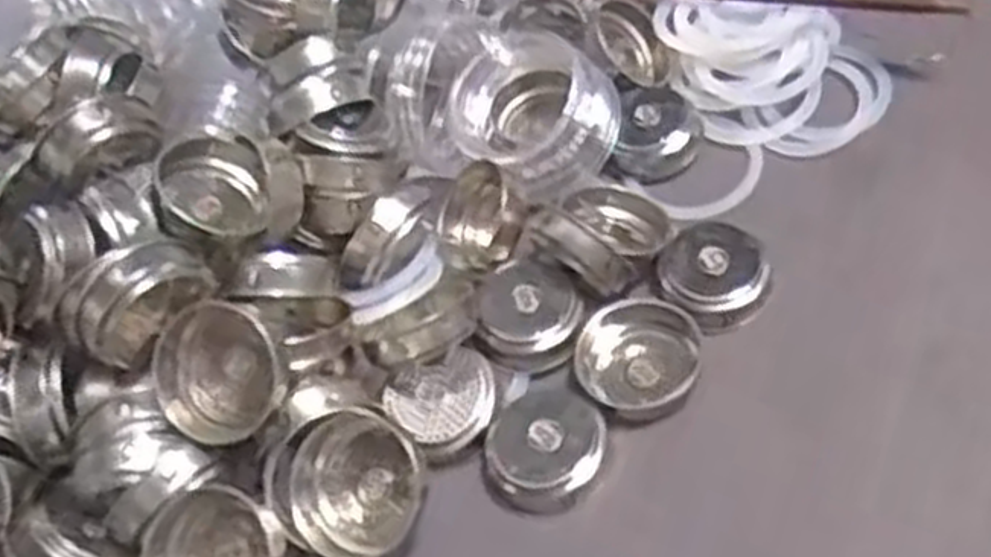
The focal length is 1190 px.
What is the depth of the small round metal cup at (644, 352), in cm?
43.0
